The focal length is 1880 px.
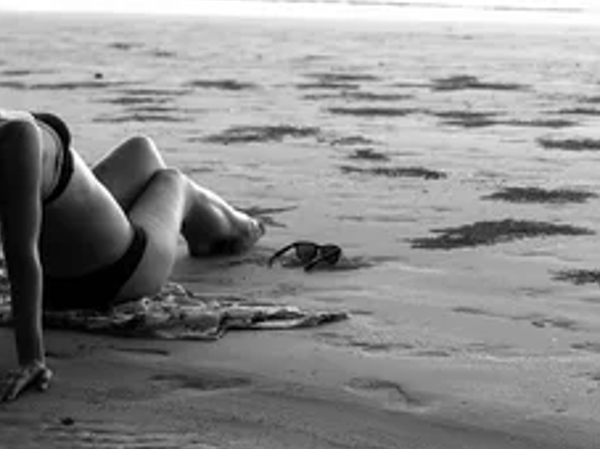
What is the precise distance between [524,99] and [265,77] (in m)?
2.60

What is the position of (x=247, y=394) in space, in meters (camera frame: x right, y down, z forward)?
(-0.17, 0.56, 6.16)

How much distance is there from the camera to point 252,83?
1559cm

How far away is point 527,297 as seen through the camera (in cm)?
748

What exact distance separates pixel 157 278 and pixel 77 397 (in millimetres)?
1139

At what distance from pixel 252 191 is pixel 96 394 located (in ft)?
13.0

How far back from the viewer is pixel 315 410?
19.6 ft

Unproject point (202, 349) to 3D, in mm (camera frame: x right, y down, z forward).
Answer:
(-348, 446, 6709)

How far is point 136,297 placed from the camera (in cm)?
715

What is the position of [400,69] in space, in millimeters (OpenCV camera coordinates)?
(895, -1377, 16736)

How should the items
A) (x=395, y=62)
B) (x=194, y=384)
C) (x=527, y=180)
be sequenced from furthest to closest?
(x=395, y=62), (x=527, y=180), (x=194, y=384)

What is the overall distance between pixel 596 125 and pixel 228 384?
7003 mm

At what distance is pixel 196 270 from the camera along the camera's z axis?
808 centimetres

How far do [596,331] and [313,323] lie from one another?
3.44ft

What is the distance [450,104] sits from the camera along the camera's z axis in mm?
14026

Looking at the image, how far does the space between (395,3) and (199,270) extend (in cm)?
2139

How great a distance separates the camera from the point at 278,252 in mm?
8122

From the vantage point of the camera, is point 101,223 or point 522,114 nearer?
point 101,223

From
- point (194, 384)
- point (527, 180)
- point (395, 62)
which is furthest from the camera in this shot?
point (395, 62)

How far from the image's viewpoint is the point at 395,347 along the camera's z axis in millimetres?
6715

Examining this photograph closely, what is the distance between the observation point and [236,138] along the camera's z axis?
12.0m

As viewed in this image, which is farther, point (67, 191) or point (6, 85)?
point (6, 85)

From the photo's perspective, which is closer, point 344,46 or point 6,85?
point 6,85
